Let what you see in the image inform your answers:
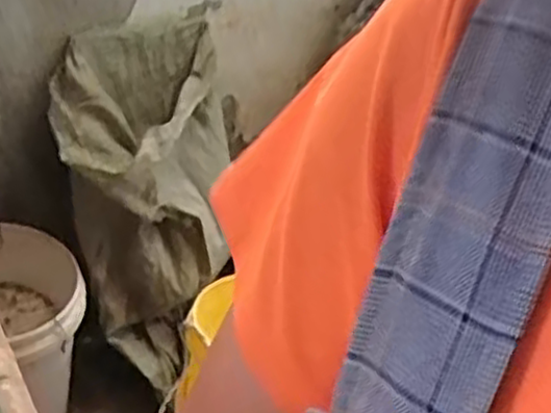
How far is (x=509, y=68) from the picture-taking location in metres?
0.209

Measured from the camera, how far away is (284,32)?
1.650 metres

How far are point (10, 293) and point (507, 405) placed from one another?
1.447 metres

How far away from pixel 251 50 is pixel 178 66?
181 millimetres

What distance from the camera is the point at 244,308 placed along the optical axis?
32.0 cm

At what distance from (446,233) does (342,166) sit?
0.054 m

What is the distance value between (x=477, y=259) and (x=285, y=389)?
0.407 ft

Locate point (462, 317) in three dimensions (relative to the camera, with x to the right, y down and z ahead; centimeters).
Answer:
(4.9, 2.9, 20.9)

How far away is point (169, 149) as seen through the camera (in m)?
1.426

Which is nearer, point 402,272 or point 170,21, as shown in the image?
point 402,272

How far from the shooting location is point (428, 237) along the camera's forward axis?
216 millimetres

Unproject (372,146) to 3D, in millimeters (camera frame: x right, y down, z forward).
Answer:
(30, -19, 245)

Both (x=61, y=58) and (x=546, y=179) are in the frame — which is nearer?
(x=546, y=179)

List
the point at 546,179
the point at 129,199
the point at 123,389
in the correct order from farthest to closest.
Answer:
the point at 123,389 → the point at 129,199 → the point at 546,179

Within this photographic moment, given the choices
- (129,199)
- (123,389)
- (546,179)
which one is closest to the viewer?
(546,179)

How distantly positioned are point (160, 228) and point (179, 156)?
137mm

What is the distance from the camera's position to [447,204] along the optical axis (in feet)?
0.702

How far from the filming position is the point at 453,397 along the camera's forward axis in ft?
0.684

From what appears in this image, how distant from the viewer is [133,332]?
150.9 centimetres

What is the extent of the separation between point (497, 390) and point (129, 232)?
4.122ft

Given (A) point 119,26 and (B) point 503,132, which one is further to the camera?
(A) point 119,26

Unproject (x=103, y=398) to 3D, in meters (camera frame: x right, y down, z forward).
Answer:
(-0.336, 0.377, 1.522)

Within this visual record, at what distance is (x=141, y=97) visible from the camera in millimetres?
1516
